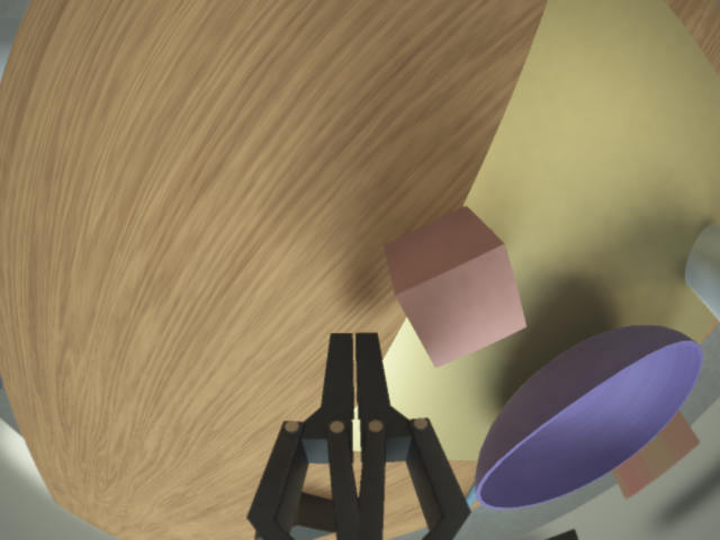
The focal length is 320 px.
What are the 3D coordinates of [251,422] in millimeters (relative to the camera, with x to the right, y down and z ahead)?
(-80, 113, 212)

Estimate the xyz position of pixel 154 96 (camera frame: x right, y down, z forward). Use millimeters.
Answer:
(-90, -76, 108)

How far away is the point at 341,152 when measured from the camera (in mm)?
126

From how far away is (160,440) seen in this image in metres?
0.235

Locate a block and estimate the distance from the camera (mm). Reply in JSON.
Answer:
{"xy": [312, 518], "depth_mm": 256}

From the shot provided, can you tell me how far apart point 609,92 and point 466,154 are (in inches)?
3.45

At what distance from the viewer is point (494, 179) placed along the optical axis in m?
0.132

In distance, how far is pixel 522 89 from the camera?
112 mm

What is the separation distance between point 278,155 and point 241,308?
0.269 feet

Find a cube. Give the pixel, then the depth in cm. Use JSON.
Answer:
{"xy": [455, 286], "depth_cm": 10.8}

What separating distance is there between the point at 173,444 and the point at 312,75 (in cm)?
31.3

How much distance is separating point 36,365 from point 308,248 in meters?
0.318

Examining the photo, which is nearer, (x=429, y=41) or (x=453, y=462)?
(x=429, y=41)

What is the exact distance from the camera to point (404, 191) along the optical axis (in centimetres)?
13.4

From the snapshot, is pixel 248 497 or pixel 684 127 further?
pixel 248 497

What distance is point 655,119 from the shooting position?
111 millimetres

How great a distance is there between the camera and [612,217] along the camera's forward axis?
140mm

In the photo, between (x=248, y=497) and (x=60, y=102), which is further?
(x=248, y=497)

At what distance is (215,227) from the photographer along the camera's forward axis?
0.139 meters

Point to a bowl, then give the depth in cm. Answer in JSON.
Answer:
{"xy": [592, 421], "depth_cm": 21.6}
